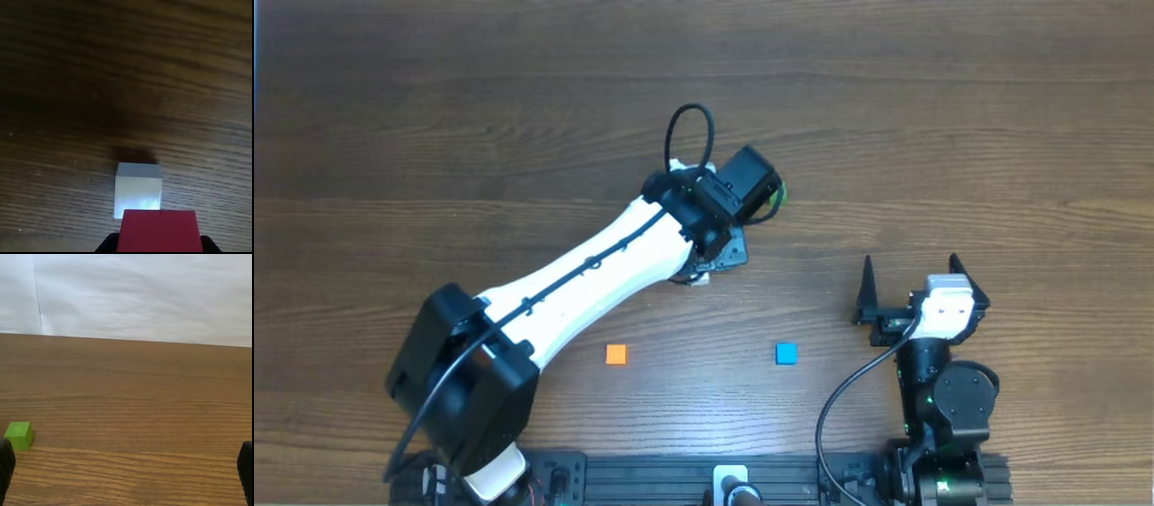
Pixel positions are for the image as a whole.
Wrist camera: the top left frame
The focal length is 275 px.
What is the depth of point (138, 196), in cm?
15.1
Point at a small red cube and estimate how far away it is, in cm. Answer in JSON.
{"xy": [159, 238], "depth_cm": 8.4}
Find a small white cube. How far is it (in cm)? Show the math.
Position in the image: (138, 191)
Opposite edges: (114, 190), (161, 192)
Size in pixels = sqrt((161 - 114)^2 + (192 - 190)^2) = 47 px
True size: about 2.6 cm
Depth = focal length * true size / size in pixels = 275 * 2.6 / 47 = 15.2 cm
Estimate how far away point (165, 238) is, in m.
0.085
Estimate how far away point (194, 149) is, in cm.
17.4
